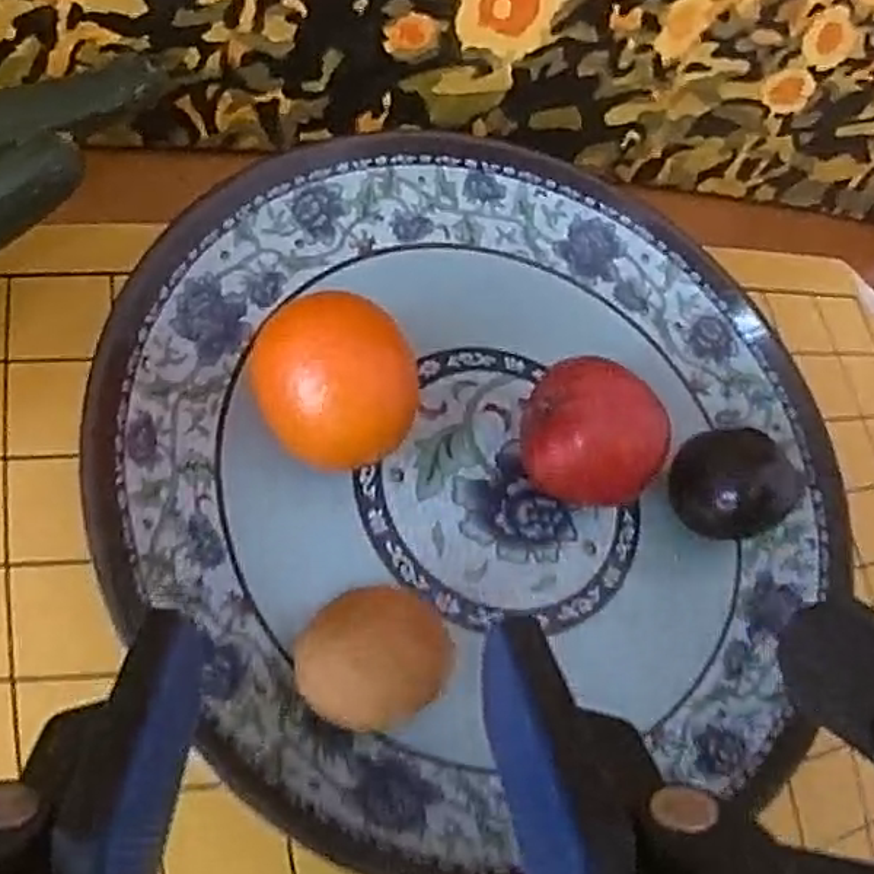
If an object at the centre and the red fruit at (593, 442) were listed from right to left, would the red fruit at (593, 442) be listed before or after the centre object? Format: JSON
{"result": "before"}
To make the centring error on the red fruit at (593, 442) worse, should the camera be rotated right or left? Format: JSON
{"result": "left"}
